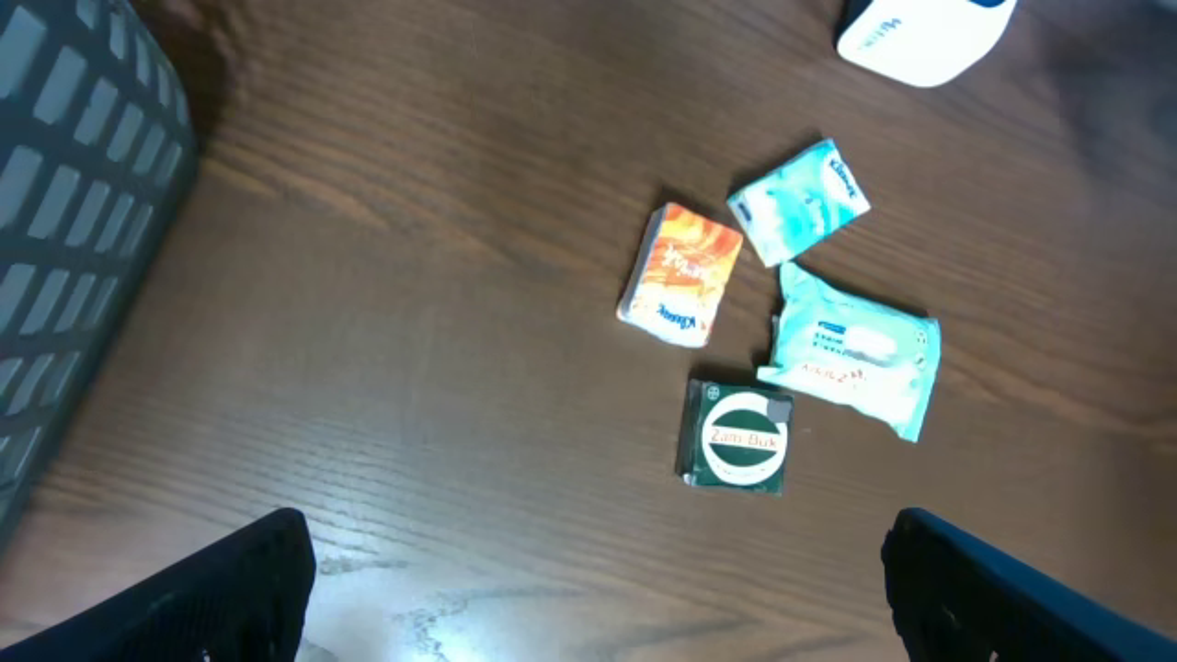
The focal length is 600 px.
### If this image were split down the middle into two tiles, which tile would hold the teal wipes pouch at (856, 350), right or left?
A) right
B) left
A

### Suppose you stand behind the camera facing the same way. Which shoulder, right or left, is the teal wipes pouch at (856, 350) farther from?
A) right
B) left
B

